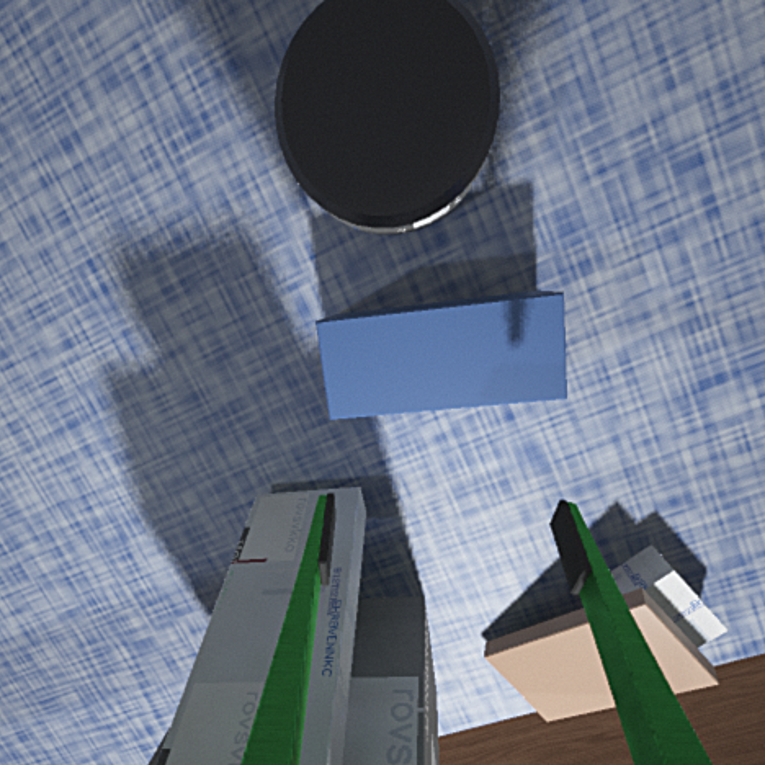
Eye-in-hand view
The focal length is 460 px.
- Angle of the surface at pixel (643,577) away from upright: 1 degree
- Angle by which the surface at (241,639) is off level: 70 degrees
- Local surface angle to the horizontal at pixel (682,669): 17 degrees
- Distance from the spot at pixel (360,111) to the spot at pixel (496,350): 10.2 centimetres
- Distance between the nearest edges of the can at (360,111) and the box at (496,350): 3.2 centimetres
